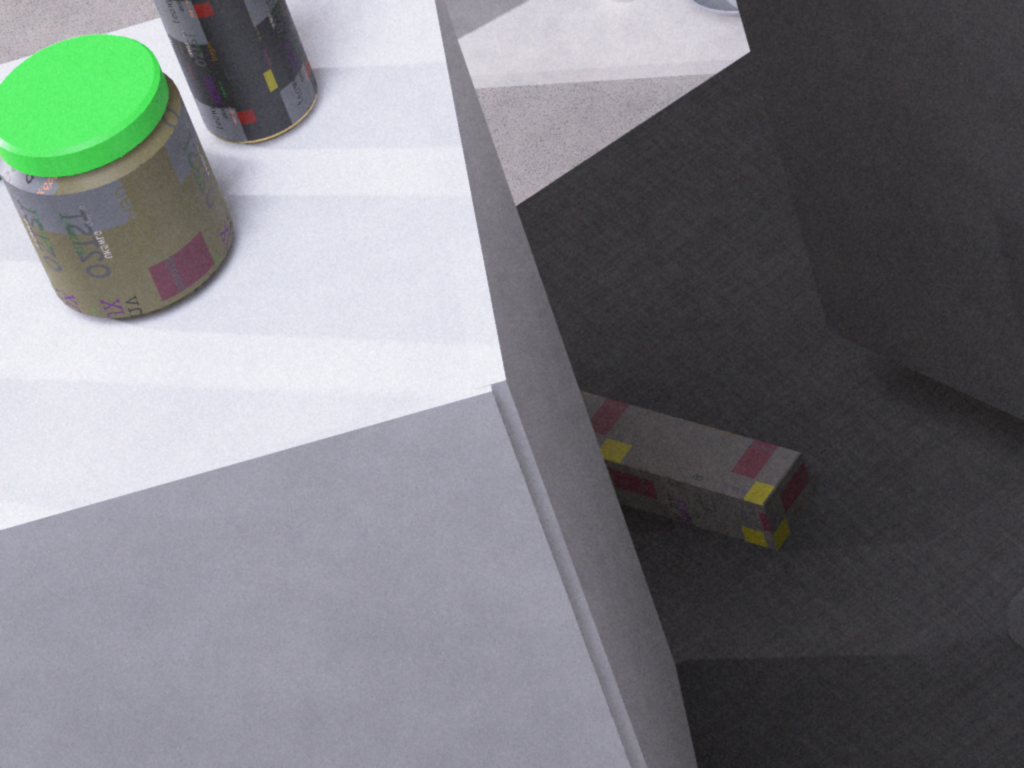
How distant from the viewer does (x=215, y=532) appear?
1594 millimetres

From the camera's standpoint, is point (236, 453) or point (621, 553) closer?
point (236, 453)

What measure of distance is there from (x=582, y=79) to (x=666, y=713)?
1.583 metres

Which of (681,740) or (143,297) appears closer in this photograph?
(143,297)

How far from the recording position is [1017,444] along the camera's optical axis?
218.3 centimetres

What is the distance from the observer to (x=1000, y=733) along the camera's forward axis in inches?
80.29

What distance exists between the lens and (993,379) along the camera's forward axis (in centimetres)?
207.2

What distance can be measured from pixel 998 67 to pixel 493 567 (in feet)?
1.356

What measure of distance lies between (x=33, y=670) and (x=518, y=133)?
6.093ft

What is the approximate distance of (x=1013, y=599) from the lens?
6.861 feet

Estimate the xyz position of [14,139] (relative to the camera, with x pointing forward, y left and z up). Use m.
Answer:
(1.596, 0.204, 0.100)

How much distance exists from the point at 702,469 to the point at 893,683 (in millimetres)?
177

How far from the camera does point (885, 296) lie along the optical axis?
6.872ft

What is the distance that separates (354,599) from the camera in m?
1.630

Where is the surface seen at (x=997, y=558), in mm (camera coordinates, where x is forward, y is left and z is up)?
(2127, -265, -95)

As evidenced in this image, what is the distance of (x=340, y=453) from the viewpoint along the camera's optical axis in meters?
1.573

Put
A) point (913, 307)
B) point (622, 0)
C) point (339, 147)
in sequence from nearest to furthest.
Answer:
point (339, 147) → point (913, 307) → point (622, 0)
